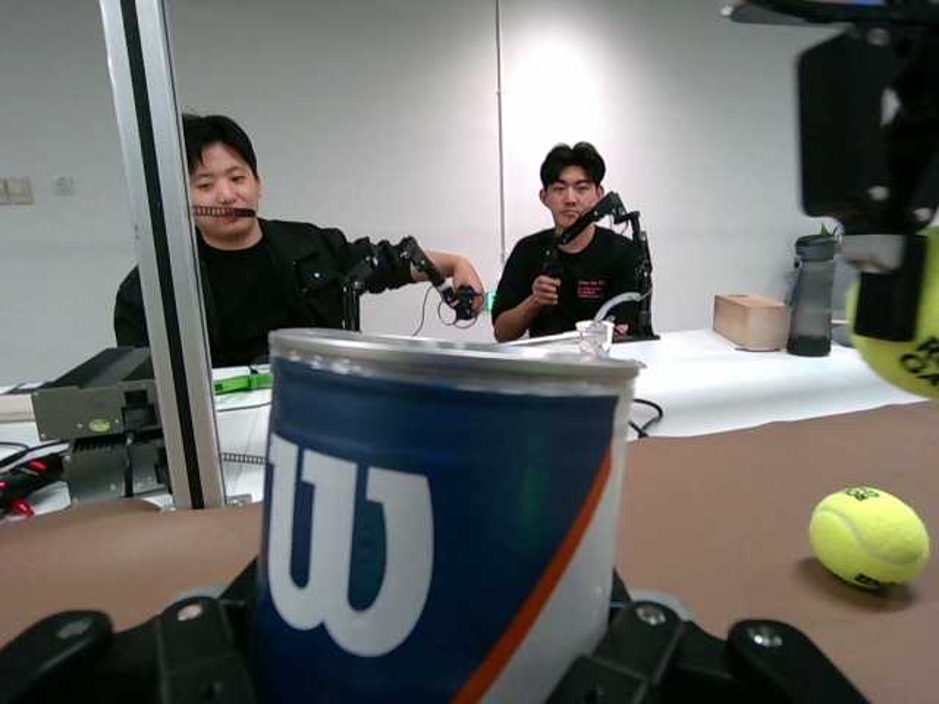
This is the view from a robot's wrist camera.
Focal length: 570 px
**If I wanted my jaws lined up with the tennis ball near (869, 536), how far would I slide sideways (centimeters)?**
right: 27.3cm

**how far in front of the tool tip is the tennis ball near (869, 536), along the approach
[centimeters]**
approx. 20.5cm

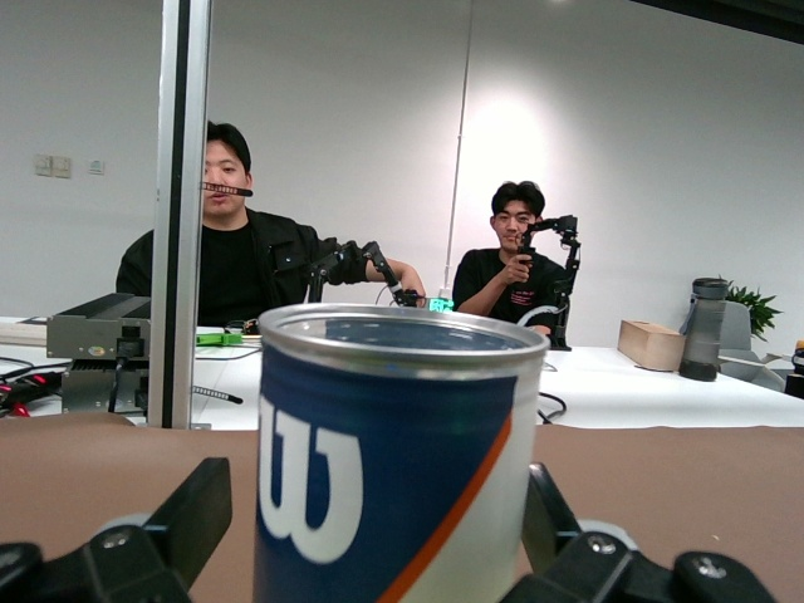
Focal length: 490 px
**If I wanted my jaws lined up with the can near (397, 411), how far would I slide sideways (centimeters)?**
right: 0.9cm

